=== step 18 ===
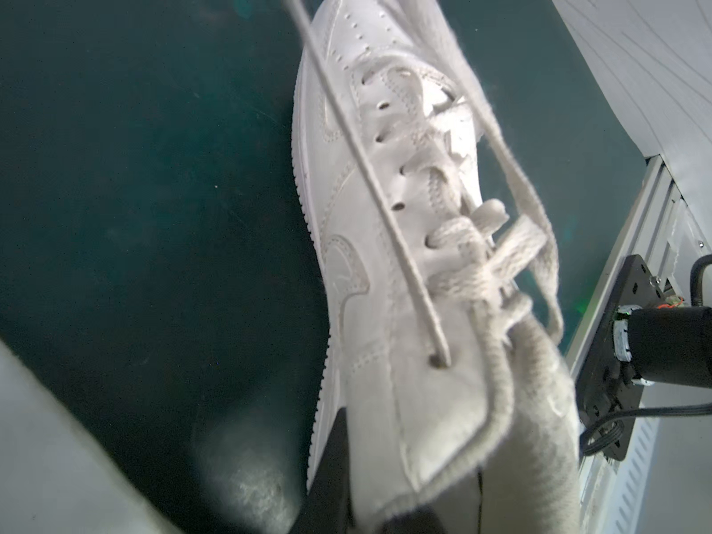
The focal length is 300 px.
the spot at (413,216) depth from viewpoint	91 millimeters.
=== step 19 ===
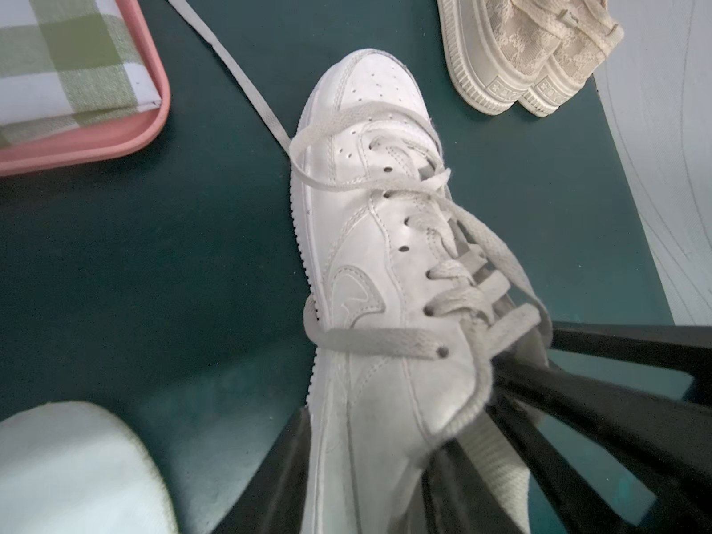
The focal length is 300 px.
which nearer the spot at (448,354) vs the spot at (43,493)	The spot at (448,354).
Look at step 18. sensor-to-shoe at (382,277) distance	85 millimeters.
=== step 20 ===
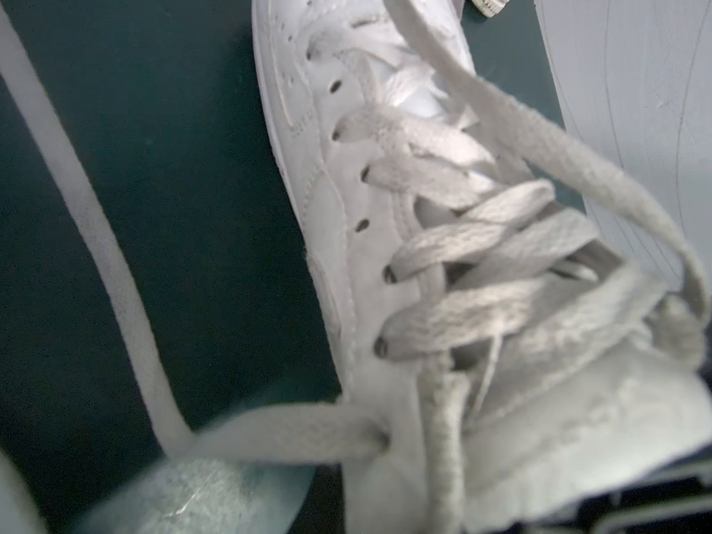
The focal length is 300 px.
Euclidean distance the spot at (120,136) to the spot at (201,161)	26 millimeters.
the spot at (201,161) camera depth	127 millimeters.
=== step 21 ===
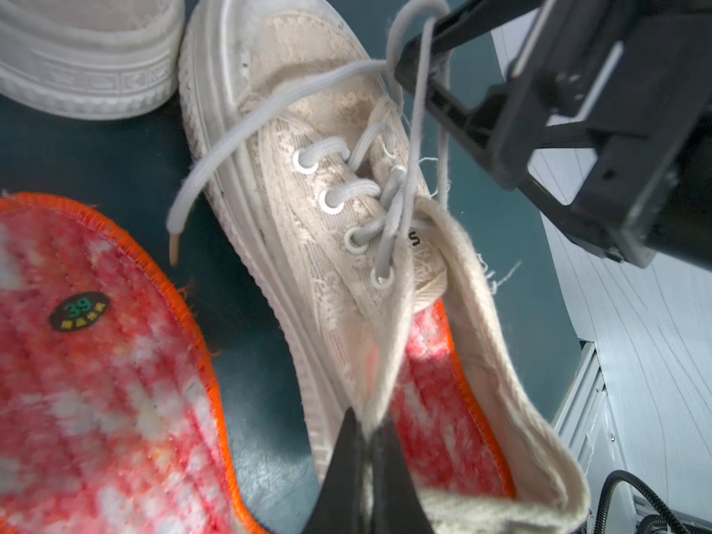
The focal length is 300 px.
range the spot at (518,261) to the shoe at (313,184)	304 millimeters.
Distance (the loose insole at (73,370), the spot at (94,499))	43 millimeters.
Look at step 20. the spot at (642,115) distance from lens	381 millimeters.
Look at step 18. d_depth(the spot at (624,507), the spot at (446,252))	194 millimeters.
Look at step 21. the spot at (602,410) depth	438 millimeters.
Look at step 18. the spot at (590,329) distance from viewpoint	269 millimeters.
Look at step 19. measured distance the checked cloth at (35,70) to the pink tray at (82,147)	32 millimeters.
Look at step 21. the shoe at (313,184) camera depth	119 millimeters.
